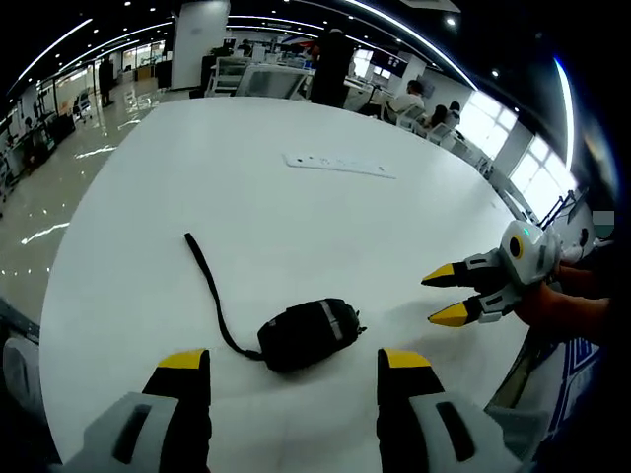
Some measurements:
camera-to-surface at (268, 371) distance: 18.0 centimeters.
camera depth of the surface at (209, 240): 24.3 centimeters.
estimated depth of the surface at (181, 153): 32.6 centimeters.
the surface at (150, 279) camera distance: 19.4 centimeters.
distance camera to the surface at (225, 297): 21.1 centimeters.
